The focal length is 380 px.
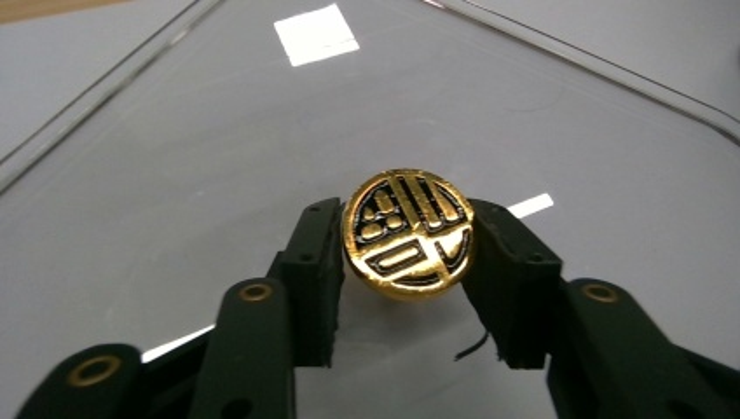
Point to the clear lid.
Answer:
[219,149]

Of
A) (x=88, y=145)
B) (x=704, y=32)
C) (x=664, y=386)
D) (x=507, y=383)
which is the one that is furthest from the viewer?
(x=704, y=32)

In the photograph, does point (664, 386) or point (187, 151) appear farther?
point (187, 151)

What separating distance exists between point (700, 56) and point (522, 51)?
0.09m

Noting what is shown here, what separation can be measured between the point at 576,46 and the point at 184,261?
189mm

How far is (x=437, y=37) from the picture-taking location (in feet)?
0.56

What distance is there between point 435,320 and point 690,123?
0.466 ft

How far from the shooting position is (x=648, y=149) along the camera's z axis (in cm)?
15.3

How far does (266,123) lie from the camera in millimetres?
145

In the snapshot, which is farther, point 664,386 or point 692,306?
point 692,306

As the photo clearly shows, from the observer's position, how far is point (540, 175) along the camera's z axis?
14.4 cm

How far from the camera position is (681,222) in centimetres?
14.0

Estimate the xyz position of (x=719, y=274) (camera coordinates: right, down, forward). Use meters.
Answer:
(0.123, 0.023, 0.132)

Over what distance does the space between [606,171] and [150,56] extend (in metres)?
0.19

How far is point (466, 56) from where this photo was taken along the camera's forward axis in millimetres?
167

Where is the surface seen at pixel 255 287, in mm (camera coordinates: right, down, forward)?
(-21, 14, 69)

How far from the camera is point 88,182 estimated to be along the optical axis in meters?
0.13

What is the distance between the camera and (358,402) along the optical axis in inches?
4.22
